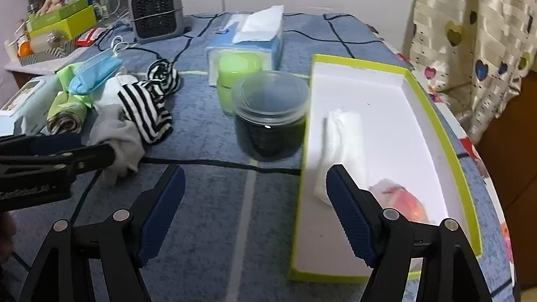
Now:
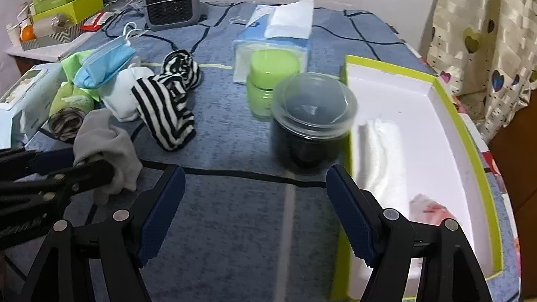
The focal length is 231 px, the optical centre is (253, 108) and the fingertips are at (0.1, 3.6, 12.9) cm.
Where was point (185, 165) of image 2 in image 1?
[161, 157]
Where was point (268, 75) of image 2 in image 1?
[233, 75]
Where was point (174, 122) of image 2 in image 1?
[152, 119]
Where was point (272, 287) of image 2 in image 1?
[229, 261]
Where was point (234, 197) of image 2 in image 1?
[200, 182]
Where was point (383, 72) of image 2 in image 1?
[353, 68]
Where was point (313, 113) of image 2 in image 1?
[268, 104]
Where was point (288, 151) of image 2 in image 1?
[250, 141]
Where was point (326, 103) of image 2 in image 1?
[280, 94]
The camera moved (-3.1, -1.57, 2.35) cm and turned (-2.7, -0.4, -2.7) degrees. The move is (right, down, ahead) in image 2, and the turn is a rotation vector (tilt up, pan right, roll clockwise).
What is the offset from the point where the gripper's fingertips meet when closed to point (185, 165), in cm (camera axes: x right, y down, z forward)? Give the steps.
In image 1: (161, 157)
Lens distortion: small
With the camera's turn undone = (161, 157) rotated by (2.7, 0.4, 2.7) degrees = (162, 141)
Parallax in y = 141 - 165 = -24 px
Pixels from centre = 141 - 108 = 33 px
Depth = (focal length · move down - pixels from centre · move ahead) / parallax = (231 · (-1.57) - 33 · 2.35) / (-24) = (-362.67 - 77.55) / (-24) = -440.22 / (-24) = 18.3 cm
Right of the camera ≈ -5.7 cm
Down from the camera ≈ 4.8 cm
Offset = (right, down, depth) - fingertips = (-5.7, 4.8, 18.3) - (0.1, 3.6, 12.9) = (-5.8, 1.2, 5.4) cm
Between the fingers? no
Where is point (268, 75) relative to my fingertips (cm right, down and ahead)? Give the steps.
In image 1: (233, 75)
Lens distortion: small
With the camera's turn undone = (233, 75) rotated by (2.7, 0.4, 2.7) degrees = (236, 63)
Parallax in x = 236 - 268 = -32 px
Pixels from centre = 236 - 253 = -17 px
Depth = (focal length · move right - pixels from centre · move ahead) / parallax = (231 · (-3.1) - (-17) · 2.35) / (-32) = (-716.1 - (-39.95)) / (-32) = -676.15 / (-32) = 21.1 cm
Right of the camera = (x - centre x) · depth / focal length = (268 - 253) · 21.1 / 231 = 1.4 cm
Down from the camera = (y - centre y) · depth / focal length = (75 - 108) · 21.1 / 231 = -3.0 cm
Offset = (right, down, depth) - fingertips = (1.4, -3.0, 21.1) - (0.1, 3.6, 12.9) = (1.3, -6.6, 8.2) cm
Between the fingers? no
